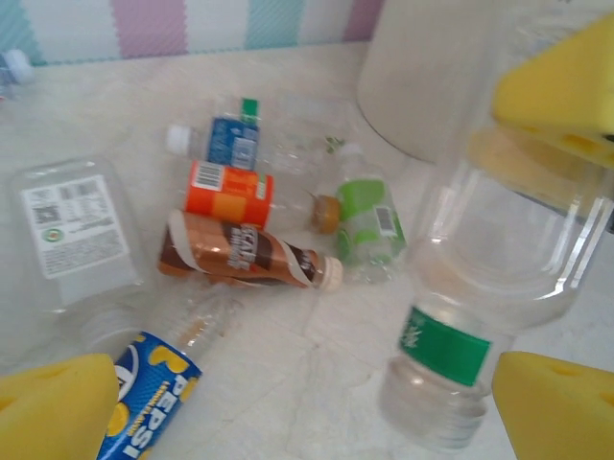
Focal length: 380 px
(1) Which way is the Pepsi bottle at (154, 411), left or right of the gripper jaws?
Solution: left
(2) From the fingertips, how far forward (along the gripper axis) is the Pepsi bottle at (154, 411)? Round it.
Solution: 0.10 m
